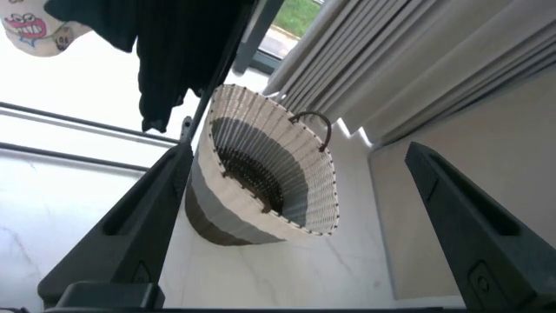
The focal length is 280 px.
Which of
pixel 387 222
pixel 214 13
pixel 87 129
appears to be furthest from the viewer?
pixel 387 222

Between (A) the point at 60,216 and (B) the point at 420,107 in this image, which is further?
(B) the point at 420,107

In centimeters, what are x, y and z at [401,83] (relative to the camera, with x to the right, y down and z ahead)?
(66.9, -38.0, 146.9)

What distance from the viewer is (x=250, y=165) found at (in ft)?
3.829

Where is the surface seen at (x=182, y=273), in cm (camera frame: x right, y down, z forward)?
(-33.1, 41.9, 99.7)

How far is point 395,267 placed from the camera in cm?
141.8

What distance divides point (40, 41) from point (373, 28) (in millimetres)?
1088

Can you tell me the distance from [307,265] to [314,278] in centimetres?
6.0

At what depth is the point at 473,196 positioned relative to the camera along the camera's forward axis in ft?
0.445

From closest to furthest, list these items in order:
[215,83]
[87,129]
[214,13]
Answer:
[214,13] < [215,83] < [87,129]

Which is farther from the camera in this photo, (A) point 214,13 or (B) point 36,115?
(B) point 36,115

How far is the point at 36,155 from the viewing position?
94.5 centimetres

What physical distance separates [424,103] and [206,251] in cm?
134.1

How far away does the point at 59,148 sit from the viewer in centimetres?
98.2

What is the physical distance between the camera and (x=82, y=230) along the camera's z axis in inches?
36.32

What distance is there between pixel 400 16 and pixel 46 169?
140.8cm

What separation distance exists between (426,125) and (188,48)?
4.577 feet

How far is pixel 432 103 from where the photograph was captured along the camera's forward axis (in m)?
1.537

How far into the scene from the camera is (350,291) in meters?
1.269

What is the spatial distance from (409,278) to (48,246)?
1.473 metres

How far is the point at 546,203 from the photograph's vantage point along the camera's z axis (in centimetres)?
104.7

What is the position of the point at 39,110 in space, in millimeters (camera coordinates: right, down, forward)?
(-837, -161, 987)

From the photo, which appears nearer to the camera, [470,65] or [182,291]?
[182,291]
